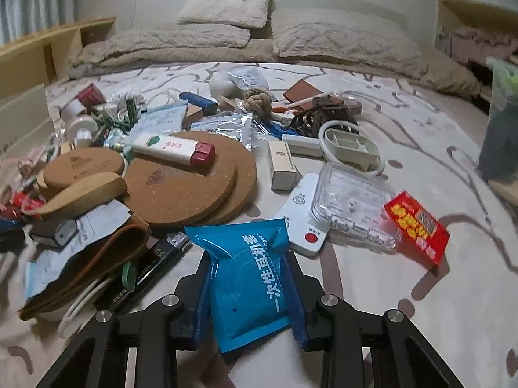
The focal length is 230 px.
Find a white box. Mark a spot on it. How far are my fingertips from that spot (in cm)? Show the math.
Where the fingertips would meet: pixel (251, 262), depth ≈ 12.9 cm
White box: pixel (283, 172), depth ≈ 17.4 cm
Forward = object depth − fingertip depth = 17.4 − 12.9 = 4.5 cm
Right of the fingertips ≈ 2.5 cm
Down from the fingertips ≈ -5.8 cm
Total distance = √(forward² + right² + down²) = √(4.5² + 2.5² + (-5.8)²) = 7.8 cm
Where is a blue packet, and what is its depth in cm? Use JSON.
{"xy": [248, 306], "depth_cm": 9.6}
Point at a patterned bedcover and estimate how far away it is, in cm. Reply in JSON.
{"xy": [256, 379], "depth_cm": 8.2}
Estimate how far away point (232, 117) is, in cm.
21.6
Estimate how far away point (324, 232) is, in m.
0.144
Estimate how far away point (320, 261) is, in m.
0.134
